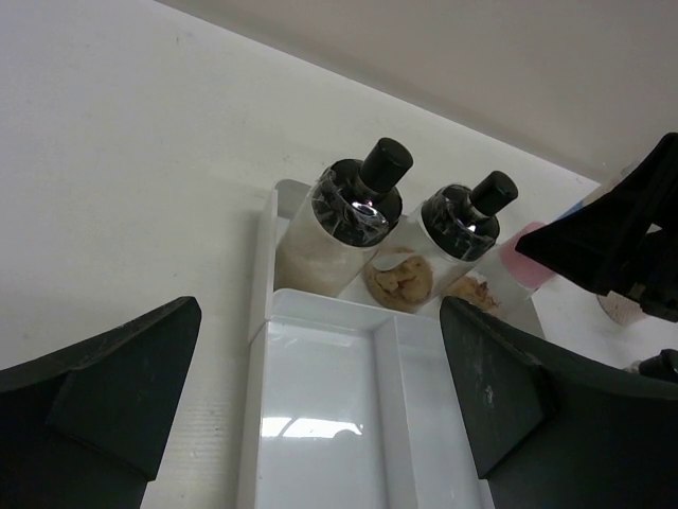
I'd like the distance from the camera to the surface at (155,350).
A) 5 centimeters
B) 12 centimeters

B

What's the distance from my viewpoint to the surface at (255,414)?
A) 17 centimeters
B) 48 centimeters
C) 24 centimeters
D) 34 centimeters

C

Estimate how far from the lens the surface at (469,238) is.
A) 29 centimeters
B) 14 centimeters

A

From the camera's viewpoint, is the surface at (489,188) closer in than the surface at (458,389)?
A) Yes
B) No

B

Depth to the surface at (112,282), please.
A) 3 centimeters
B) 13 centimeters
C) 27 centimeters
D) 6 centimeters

C

